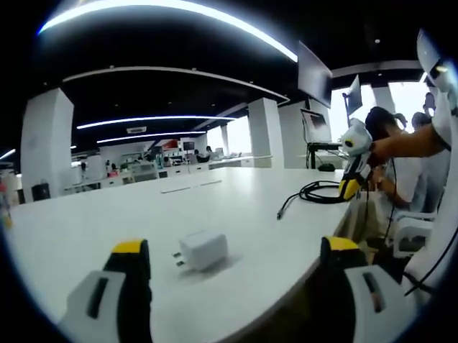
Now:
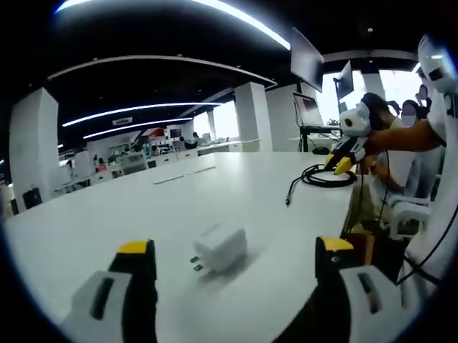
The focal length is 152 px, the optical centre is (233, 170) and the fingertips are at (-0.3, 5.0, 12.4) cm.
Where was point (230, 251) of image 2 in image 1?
[210, 252]
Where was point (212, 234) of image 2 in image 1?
[196, 236]
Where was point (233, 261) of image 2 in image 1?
[213, 262]
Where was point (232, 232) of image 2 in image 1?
[214, 236]
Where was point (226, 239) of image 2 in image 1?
[207, 241]
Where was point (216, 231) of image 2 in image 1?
[200, 234]
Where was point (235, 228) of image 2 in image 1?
[218, 233]
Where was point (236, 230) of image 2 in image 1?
[218, 235]
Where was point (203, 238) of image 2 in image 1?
[187, 238]
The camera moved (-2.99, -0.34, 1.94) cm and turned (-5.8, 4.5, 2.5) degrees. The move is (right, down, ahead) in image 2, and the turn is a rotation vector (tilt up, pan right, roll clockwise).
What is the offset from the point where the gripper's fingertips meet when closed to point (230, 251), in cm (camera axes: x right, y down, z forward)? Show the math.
Same point in image 1: (210, 252)
Lens distortion: too large to triangulate
Depth: about 13.0 cm
Right of the camera: about -0.3 cm
Down from the camera: about 7.7 cm
From the fingertips = (right, down, depth) - fingertips = (-0.3, 7.7, 13.0) - (-0.3, 5.0, 12.4) = (0.0, 2.7, 0.6) cm
If I closed now, would that point be between the fingertips? no
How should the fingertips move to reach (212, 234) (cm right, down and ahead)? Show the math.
Same point in image 1: (196, 236)
Lens distortion: small
Without the rotation = (196, 236) rotated by (5.8, -4.5, -2.5) degrees = (187, 221)
Shift in x = 187 - 212 = -25 px
Pixels from centre = 187 - 233 = -46 px
Depth = (focal length * move right - pixels from centre * move ahead) / shift = (152 * (-2.99) - (-46) * 1.94) / (-25) = (-454.48 - (-89.24)) / (-25) = -365.24 / (-25) = 14.6 cm
Right of the camera: about -2.1 cm
Down from the camera: about 6.6 cm
From the fingertips = (right, down, depth) - fingertips = (-2.1, 6.6, 14.6) - (-0.3, 5.0, 12.4) = (-1.8, 1.6, 2.2) cm
If I closed now, would that point be between the fingertips? no
